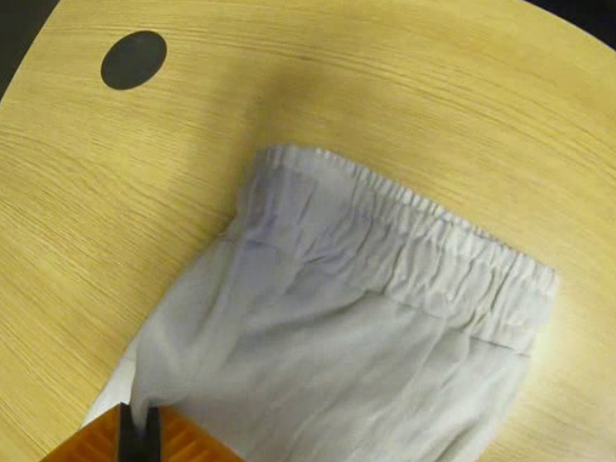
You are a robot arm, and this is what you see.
How far does the camera sit from the point at (300,62) in inches?
8.5 in
How long would a straight line from the point at (300,62) to the point at (68,311) be in inches?
9.1 in
Range to the point at (68,311) in inches?
8.2 in
As seen in the photo, which lies farther from the camera: the point at (80,279) or the point at (408,380)?
the point at (80,279)
Based on this photo, what's the distance between the point at (238,386) and the point at (80,279) in inches?
5.2 in
What's the straight distance from the point at (408,380) over to the point at (78,58) in inches?
13.3 in
Which is further into the scene, the point at (252,141) or the point at (238,386)?
the point at (252,141)
